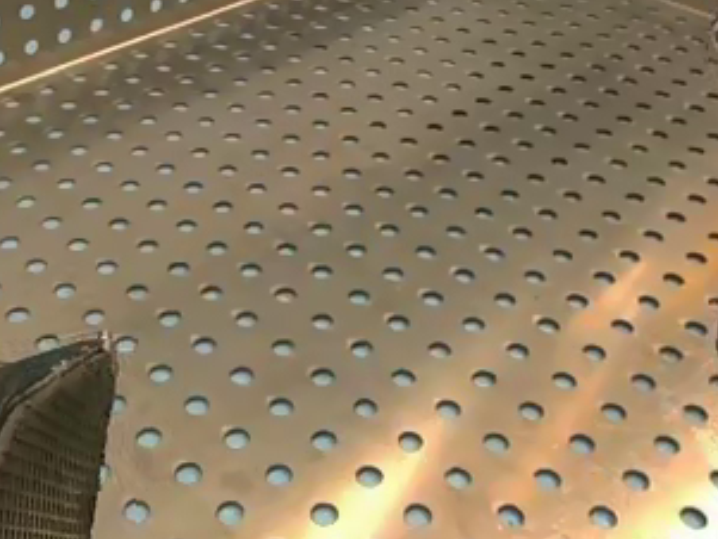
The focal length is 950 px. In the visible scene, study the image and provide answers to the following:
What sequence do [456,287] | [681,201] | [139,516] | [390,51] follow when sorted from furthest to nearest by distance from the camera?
[390,51] > [681,201] > [456,287] > [139,516]

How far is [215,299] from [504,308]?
83mm

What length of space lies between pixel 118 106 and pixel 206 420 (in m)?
0.158

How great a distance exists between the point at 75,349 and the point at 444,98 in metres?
0.289

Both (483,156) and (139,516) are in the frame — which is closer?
(139,516)

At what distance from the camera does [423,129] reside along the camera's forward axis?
346 millimetres

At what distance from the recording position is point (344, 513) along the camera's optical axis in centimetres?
21.8

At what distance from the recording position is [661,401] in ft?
0.822

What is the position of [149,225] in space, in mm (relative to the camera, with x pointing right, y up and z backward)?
(-66, 14, -293)

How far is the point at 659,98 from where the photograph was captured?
1.236 ft

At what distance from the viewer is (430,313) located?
27.1 centimetres

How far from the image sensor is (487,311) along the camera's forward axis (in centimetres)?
27.4

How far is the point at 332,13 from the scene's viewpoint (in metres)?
0.419

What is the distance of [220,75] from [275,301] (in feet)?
0.438

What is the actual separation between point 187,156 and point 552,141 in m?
0.132

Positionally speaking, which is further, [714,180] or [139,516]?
[714,180]

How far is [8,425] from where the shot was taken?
0.254 feet

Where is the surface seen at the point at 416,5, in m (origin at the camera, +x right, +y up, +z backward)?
(0.026, 0.121, -0.429)

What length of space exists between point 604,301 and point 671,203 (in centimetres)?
6.2

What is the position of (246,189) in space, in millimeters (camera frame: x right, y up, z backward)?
(-37, 26, -312)

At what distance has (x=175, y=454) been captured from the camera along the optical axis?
227 millimetres

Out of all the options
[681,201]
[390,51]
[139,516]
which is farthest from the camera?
[390,51]

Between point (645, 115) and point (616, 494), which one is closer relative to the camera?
point (616, 494)
